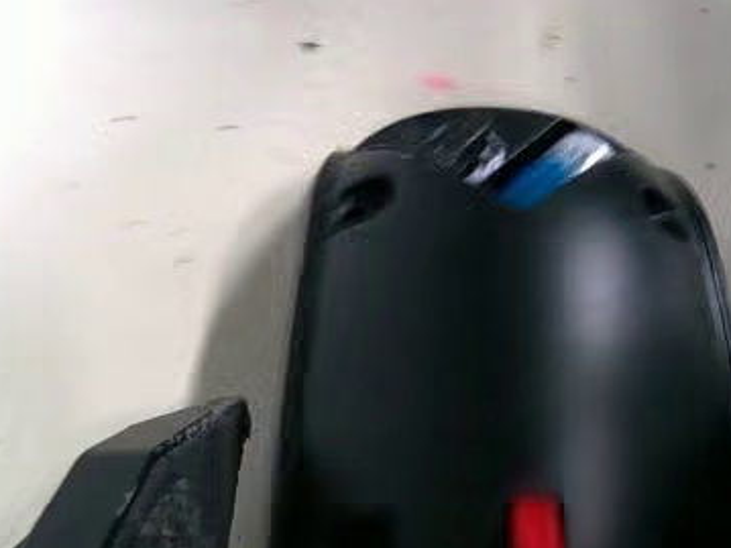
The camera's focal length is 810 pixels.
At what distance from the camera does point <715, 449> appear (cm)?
about 9.3 cm
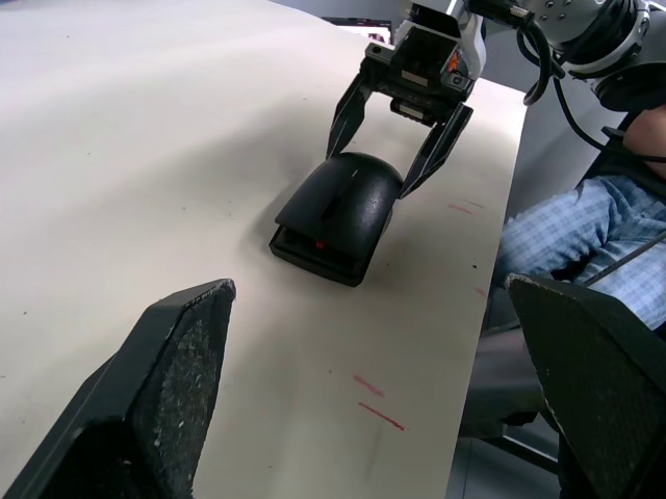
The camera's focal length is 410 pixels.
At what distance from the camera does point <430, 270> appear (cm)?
about 26.3 cm
